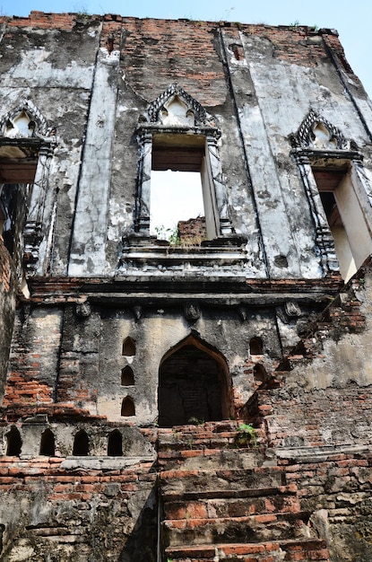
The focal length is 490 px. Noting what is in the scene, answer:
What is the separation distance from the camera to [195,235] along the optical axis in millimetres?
12398

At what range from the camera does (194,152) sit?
8.95 metres

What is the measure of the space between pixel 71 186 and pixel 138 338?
2.94 meters

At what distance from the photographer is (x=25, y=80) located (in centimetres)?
910

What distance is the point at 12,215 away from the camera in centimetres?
960

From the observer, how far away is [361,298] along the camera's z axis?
222 inches

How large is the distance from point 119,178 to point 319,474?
5401mm

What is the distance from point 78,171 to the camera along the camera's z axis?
7.98 meters

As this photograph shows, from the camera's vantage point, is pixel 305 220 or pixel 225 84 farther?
pixel 225 84

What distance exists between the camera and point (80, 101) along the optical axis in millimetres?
8930

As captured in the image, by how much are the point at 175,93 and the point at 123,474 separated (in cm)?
698

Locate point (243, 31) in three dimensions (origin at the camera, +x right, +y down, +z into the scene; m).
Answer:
(1.24, -5.38, 10.67)

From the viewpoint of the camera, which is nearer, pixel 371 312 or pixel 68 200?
pixel 371 312

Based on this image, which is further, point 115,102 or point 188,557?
point 115,102

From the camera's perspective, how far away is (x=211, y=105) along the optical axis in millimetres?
9211

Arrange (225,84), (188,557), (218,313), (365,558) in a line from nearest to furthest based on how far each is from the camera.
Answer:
1. (188,557)
2. (365,558)
3. (218,313)
4. (225,84)

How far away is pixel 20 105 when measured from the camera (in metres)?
8.65

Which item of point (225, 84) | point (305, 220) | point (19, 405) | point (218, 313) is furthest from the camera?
point (225, 84)

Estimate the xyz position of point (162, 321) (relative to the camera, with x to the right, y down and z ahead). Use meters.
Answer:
(-0.31, 0.54, 6.50)

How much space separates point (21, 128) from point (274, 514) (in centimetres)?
745

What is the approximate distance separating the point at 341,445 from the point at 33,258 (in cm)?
465

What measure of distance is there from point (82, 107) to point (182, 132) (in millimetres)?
1882

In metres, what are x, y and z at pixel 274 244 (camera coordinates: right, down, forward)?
(1.35, -0.55, 7.51)
